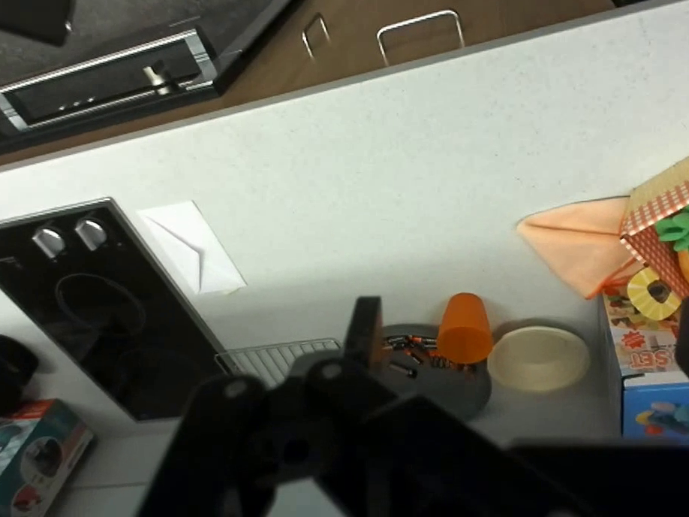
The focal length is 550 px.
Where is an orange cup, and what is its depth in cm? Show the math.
Position in the image: (464, 328)
Opposite edges: (465, 293), (465, 364)
Size in pixels = 364 − 293 = 71 px
Real size ≈ 10.2 cm
Depth = focal length × real size ÷ size in pixels = 550 × 10.2 ÷ 71 = 79.0 cm
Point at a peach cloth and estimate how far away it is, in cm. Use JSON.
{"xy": [581, 239], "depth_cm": 71.0}
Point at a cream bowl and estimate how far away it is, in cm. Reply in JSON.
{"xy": [539, 357], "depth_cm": 87.5}
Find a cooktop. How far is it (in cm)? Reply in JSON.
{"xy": [87, 300], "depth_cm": 90.3}
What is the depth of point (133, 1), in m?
1.565
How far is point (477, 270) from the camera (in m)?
0.788
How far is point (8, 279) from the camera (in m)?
0.887
